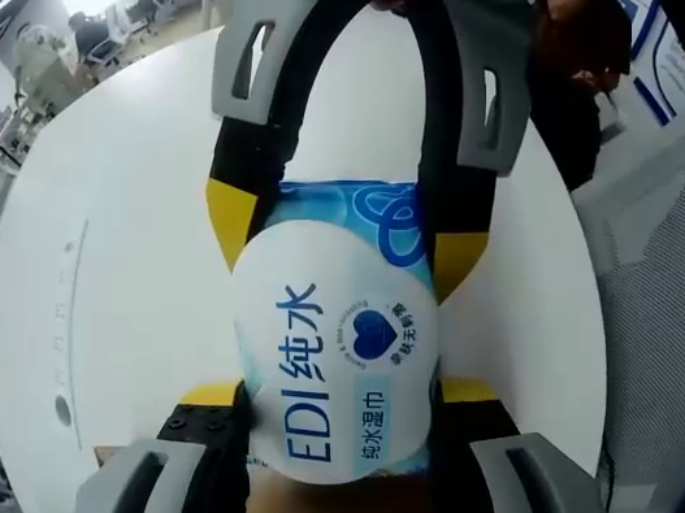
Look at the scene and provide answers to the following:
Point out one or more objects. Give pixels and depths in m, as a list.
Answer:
- white table (125, 220): 0.227 m

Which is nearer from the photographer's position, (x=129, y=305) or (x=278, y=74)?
(x=278, y=74)

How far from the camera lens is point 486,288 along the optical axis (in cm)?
19.3

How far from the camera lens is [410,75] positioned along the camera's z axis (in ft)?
0.911

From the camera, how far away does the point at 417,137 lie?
0.795 ft

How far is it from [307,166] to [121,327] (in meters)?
0.232

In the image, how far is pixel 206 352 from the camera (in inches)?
7.23

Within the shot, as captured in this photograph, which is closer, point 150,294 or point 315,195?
point 315,195

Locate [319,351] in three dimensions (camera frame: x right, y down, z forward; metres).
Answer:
(-0.008, 0.031, 0.087)

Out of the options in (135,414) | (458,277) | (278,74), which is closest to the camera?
(278,74)

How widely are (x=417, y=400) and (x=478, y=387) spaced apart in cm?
2.6

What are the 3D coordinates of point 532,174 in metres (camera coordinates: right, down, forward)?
(0.197, -0.085, 0.227)

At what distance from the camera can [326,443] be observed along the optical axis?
0.273ft

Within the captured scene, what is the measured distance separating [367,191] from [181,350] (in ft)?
0.621

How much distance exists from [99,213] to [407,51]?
1.497 feet

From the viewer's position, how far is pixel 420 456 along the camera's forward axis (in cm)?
8.1

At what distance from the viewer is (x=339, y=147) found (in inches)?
9.43

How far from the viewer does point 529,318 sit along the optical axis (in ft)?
0.601
